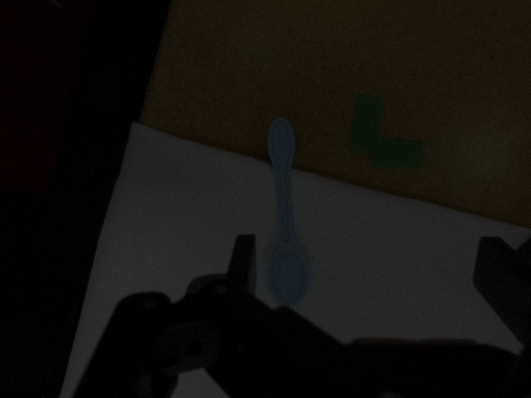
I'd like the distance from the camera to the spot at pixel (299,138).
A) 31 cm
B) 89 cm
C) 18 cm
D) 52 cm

A)

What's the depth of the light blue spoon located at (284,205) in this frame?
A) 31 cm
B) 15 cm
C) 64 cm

A)

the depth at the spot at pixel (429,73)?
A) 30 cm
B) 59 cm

A)

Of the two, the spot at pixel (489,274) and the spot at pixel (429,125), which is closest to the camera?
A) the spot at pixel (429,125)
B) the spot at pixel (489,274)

B)

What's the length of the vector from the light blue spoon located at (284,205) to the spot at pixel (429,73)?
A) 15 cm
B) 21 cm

A)

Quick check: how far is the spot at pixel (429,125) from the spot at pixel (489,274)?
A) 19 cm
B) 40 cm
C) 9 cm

A)

